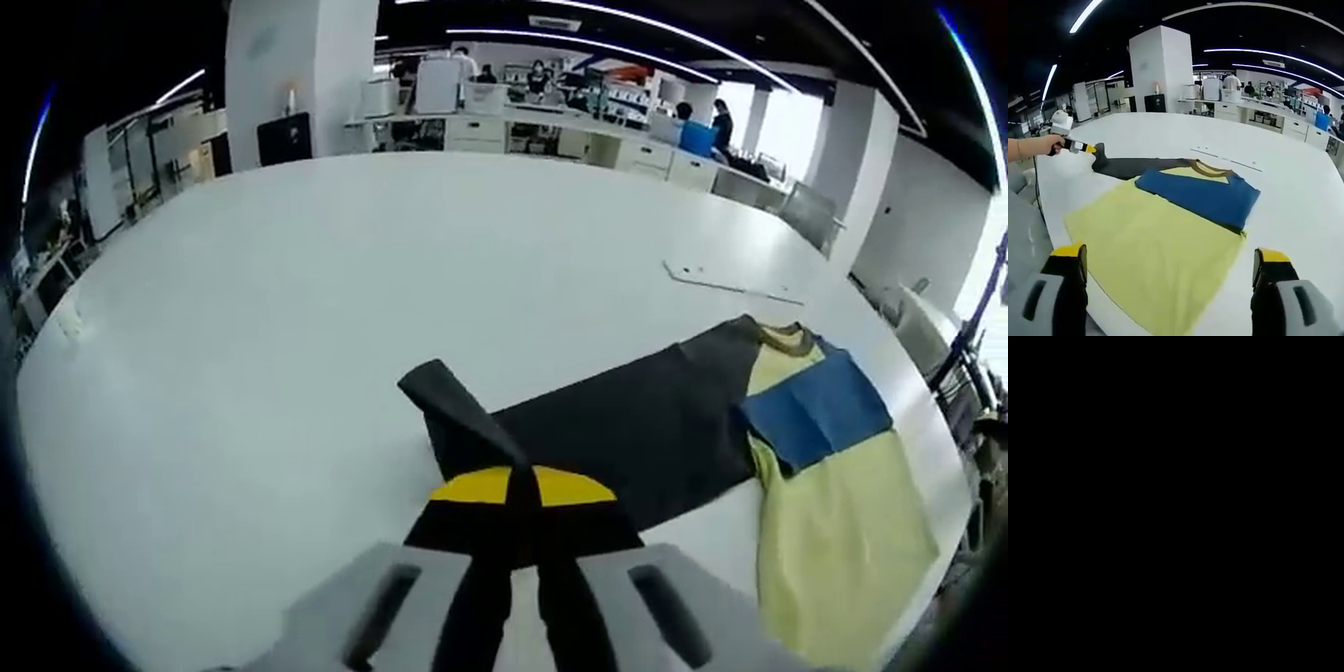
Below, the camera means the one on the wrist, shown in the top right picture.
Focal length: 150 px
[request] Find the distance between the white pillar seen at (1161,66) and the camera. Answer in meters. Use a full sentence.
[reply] The z-distance from the camera to the white pillar seen at (1161,66) is 2.235 m.
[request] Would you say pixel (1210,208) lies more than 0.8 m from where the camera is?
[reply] No
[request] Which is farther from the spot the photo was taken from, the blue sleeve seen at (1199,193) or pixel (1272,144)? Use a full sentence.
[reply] Of the blue sleeve seen at (1199,193) and pixel (1272,144), the more distant from the viewpoint is pixel (1272,144).
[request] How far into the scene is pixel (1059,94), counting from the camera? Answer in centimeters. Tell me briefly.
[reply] The distance from the camera to pixel (1059,94) is 399.4 cm.
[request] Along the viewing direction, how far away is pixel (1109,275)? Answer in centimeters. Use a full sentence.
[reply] The estimated depth of pixel (1109,275) from the camera is 18.4 cm.
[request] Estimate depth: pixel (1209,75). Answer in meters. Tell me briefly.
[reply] The distance from the camera to pixel (1209,75) is 5.335 m.
